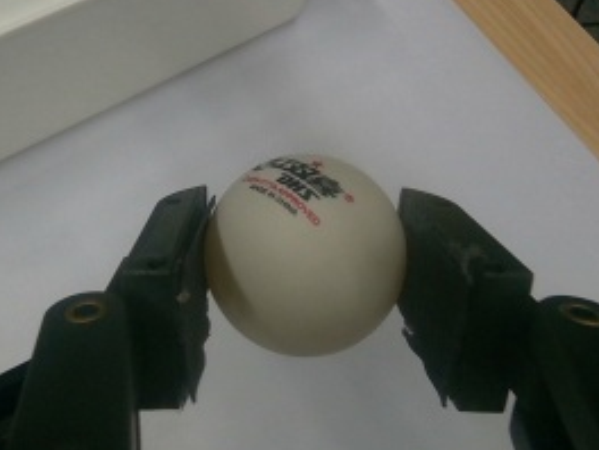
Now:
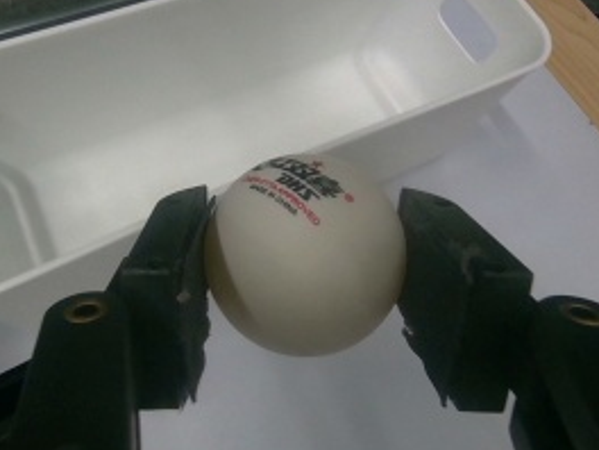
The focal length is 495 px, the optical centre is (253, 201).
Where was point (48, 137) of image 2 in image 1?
out of view
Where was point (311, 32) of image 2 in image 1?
out of view
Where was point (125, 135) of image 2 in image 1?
out of view
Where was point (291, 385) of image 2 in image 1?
hidden
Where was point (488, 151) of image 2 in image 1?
[340, 14]
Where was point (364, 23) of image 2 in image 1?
out of view
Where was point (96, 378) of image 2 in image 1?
on the gripper
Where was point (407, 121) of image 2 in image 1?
out of view
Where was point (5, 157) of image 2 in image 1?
out of view
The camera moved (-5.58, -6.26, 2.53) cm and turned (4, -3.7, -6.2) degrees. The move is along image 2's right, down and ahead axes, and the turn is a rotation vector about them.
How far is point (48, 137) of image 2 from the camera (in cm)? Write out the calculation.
Same point in image 1: out of view, so can't triangulate
Estimated depth ≈ 25.5 cm
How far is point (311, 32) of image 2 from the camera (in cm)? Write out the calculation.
Same point in image 1: out of view, so can't triangulate
Estimated depth ≈ 28.3 cm
